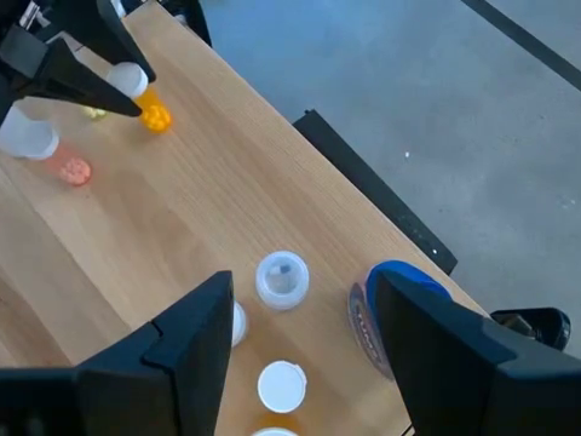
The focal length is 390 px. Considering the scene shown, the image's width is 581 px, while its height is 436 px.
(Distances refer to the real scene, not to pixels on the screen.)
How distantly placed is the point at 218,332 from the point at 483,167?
1532 mm

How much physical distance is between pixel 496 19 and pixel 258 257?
5.864 feet

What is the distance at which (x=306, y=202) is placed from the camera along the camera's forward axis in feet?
1.011

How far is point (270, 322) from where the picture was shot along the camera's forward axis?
0.928ft

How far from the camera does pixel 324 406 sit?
268 millimetres

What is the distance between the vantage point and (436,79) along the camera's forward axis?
1525 millimetres

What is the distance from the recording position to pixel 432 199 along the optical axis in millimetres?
1384

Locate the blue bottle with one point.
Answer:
(392,267)

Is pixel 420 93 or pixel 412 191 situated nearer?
pixel 412 191

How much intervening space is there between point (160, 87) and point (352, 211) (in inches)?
7.72

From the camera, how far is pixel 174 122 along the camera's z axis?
0.325m

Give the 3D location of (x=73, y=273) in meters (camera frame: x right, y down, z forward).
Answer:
(-0.246, 0.062, 0.429)

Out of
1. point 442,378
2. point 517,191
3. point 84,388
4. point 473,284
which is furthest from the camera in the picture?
point 517,191

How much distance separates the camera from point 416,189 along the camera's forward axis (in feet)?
4.565

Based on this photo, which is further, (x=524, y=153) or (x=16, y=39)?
(x=524, y=153)

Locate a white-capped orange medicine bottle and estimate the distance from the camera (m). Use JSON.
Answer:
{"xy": [155, 118], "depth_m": 0.312}

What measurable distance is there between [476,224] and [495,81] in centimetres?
59.4

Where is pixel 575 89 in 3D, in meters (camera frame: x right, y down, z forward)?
(1.095, -0.497, 1.545)

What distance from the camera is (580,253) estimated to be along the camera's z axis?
4.458 feet

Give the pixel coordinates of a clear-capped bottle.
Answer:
(281, 277)
